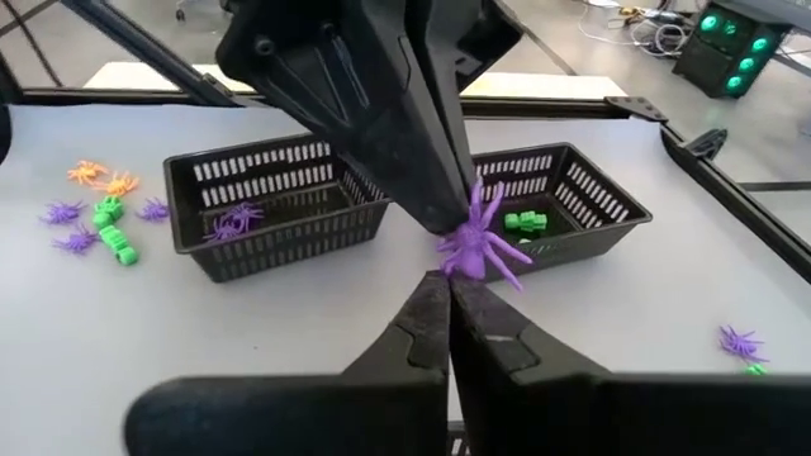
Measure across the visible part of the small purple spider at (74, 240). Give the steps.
Actual size ≈ 2.2 cm
Edge pixels: (66, 250), (86, 228)
Apparent size = √((86 - 66)² + (250 - 228)²) = 30 px
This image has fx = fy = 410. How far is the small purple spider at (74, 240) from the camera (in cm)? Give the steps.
Distance = focal length · actual size / apparent size = 410 · 2.2 / 30 = 30.1 cm
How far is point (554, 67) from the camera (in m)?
2.838
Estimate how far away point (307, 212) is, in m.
0.364
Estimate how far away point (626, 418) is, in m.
0.035
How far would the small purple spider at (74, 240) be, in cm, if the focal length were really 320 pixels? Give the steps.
Distance = focal length · actual size / apparent size = 320 · 2.2 / 30 = 23.5 cm
